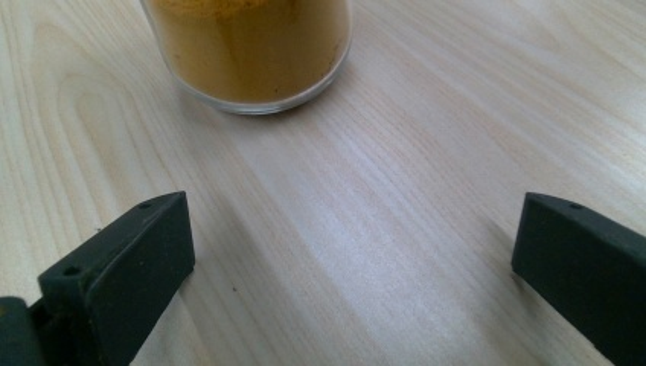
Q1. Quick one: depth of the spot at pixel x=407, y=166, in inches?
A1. 5.8 in

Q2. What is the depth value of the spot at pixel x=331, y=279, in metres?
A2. 0.123 m

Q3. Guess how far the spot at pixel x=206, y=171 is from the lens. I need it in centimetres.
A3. 14.4 cm

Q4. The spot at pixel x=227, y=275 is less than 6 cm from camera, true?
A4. nope

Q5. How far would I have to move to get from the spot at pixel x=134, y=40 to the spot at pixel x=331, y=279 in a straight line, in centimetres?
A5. 16.9 cm

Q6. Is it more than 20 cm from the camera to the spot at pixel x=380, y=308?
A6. nope

